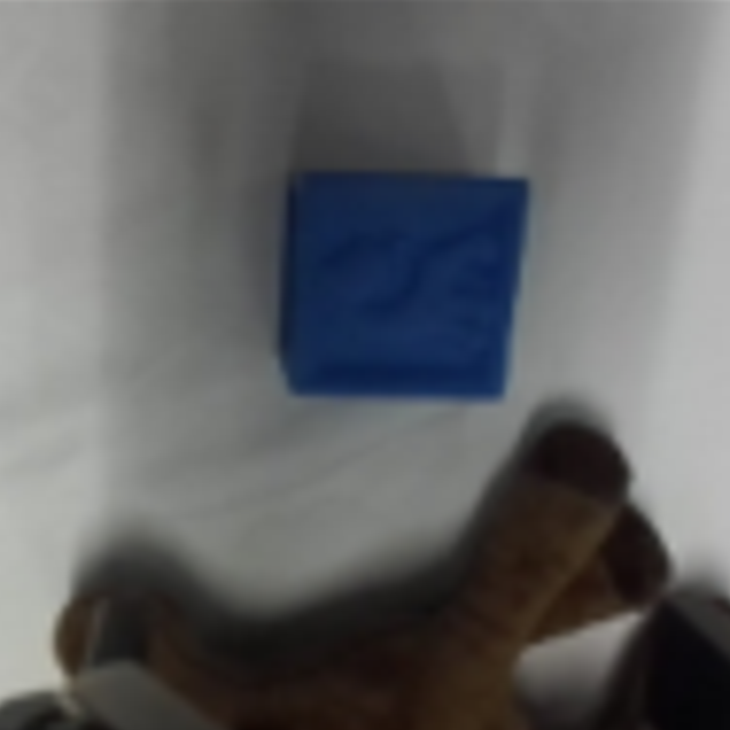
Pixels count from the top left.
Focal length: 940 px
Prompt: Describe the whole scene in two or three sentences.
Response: A blue block with a raised design on its face sits on a pale, slightly creased surface. Below it lies a brown toy-like object with dark brown ends, partly cut off by the bottom of the photo. Dark and grey parts, probably of the gripper, show at the lower corners, and the picture is rather blurry.

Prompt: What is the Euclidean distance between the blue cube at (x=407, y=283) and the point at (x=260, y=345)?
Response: It's about 62 mm.

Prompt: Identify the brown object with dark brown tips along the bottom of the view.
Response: It looks like a toy animal, with what seem to be legs ending in dark hooves.

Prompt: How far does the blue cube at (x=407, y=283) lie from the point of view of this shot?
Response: 251 mm from the camera.

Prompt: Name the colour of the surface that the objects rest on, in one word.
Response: White

